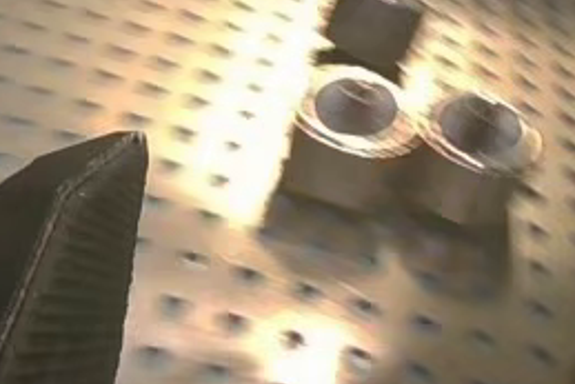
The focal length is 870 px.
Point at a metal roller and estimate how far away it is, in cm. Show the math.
Position in the image: (351, 136)
Endpoints: (335, 205), (371, 74)
Span in pixels = sqrt((371 - 335)^2 + (205 - 74)^2) = 136 px
True span: about 3.9 cm
Depth = focal length * true span / span in pixels = 870 * 3.9 / 136 = 24.9 cm
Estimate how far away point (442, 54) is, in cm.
31.6
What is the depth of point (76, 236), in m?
0.078
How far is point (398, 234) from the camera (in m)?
0.240
